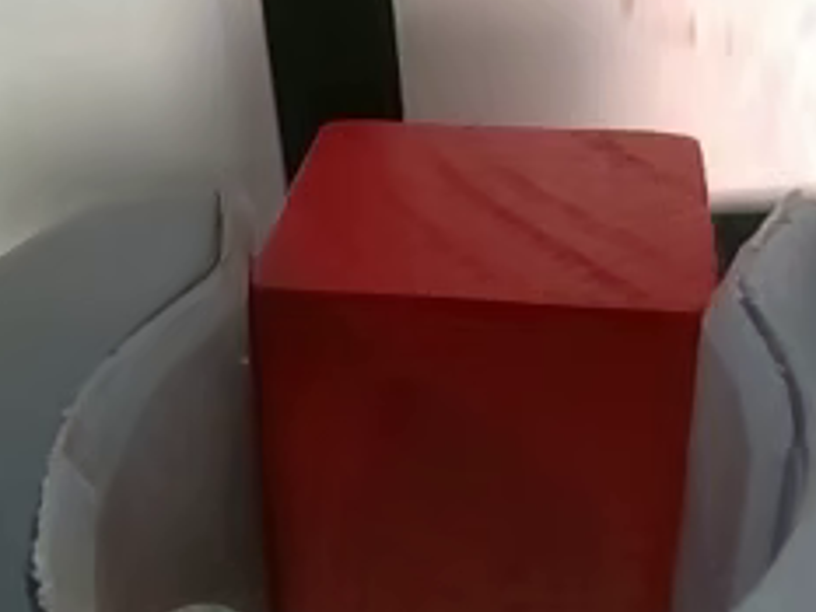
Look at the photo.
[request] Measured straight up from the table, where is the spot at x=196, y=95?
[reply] 0.000 meters
